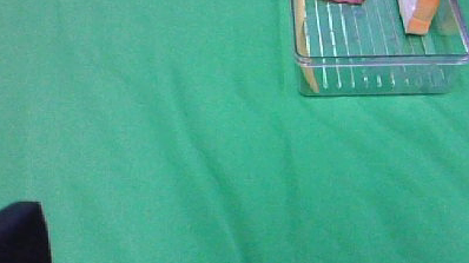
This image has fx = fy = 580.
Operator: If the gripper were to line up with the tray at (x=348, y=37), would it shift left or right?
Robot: right
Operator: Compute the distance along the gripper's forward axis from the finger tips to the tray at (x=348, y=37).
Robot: 38.0 centimeters
